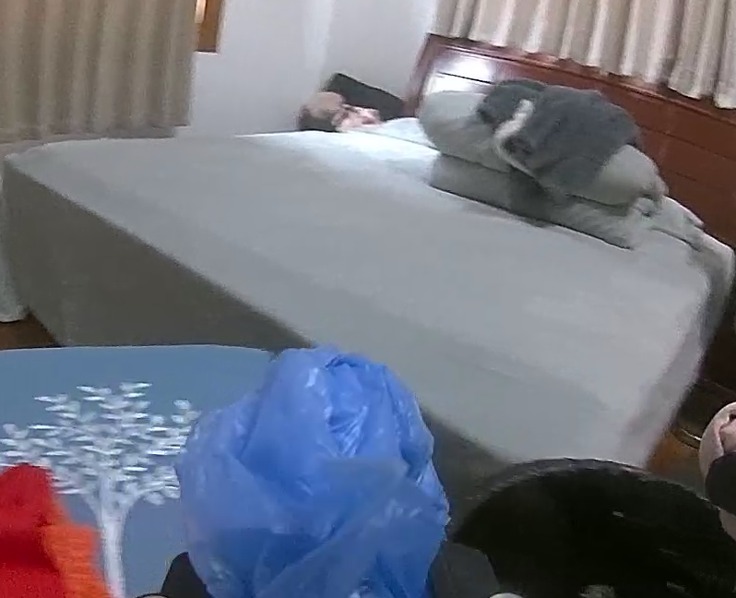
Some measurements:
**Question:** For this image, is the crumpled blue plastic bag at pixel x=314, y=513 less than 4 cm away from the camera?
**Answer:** no

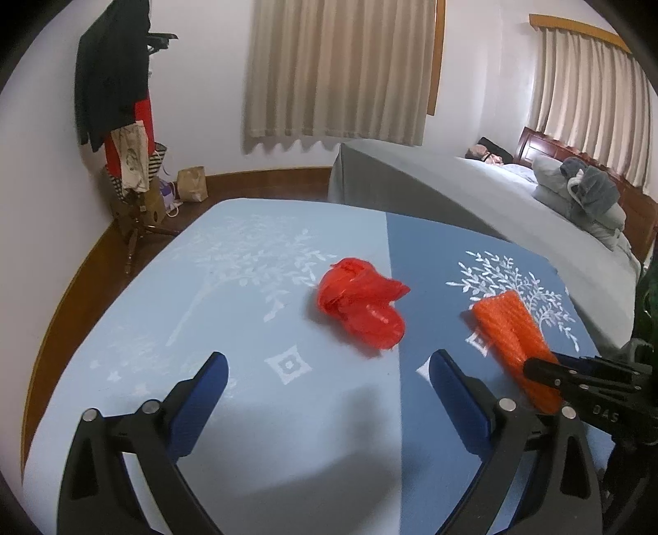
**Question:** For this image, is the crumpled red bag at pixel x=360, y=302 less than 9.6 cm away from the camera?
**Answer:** no

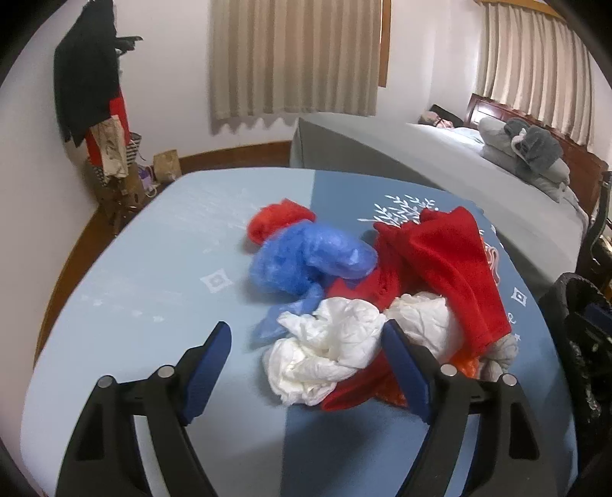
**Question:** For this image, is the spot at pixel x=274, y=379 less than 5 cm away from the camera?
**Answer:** no

